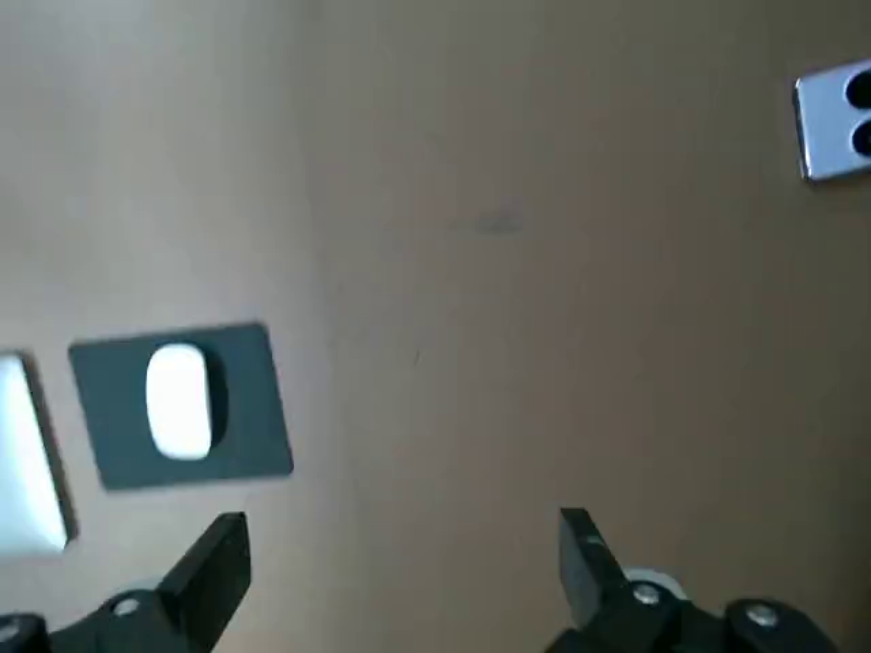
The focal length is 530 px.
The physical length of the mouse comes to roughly 11.7 centimetres.
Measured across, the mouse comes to 6.3 centimetres.
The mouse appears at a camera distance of 51.0 centimetres.
